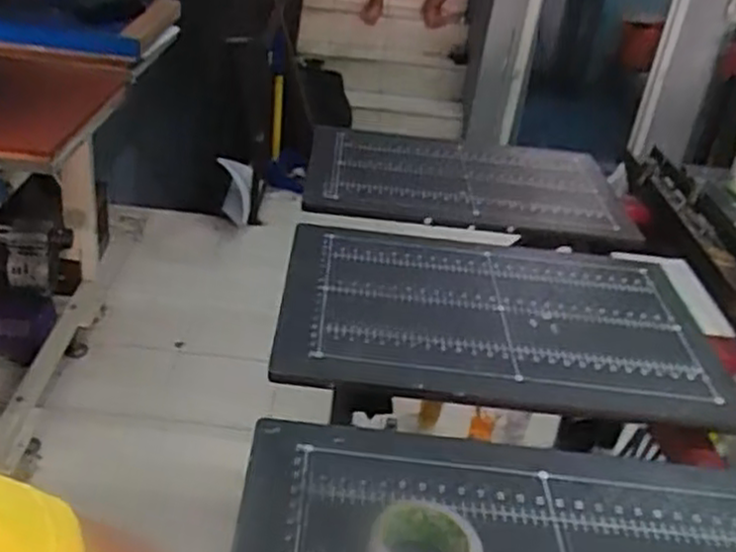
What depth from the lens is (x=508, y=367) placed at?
0.97 metres

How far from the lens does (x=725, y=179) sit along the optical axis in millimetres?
1567

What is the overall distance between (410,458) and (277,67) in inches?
76.12

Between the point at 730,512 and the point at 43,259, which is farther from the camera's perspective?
the point at 43,259

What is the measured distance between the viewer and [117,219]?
2.60 m

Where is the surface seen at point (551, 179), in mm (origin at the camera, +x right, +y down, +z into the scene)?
(354, -187, 1499)

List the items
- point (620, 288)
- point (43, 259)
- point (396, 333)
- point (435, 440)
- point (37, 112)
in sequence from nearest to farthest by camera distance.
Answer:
point (435, 440)
point (396, 333)
point (620, 288)
point (37, 112)
point (43, 259)

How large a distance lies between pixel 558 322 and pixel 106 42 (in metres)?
1.08

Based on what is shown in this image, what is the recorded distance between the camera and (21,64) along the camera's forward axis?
1.48m

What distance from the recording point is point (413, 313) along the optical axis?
1.03 metres

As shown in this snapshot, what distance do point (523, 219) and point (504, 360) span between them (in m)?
0.40

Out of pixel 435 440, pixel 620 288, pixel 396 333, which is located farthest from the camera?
pixel 620 288

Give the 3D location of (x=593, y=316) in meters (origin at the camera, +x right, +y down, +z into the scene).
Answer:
(0.314, 0.056, 1.085)

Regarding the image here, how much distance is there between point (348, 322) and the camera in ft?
3.30

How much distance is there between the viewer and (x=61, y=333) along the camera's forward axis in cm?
199.9

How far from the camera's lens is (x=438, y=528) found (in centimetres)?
69.1

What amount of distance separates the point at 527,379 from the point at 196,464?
1.18 metres

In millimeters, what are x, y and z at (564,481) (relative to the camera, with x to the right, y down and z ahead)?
(203, 213, 803)

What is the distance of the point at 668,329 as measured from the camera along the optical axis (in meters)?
1.07

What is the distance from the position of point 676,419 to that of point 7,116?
1295 millimetres

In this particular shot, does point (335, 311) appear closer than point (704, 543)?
No

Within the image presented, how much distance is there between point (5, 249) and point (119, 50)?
0.60 m
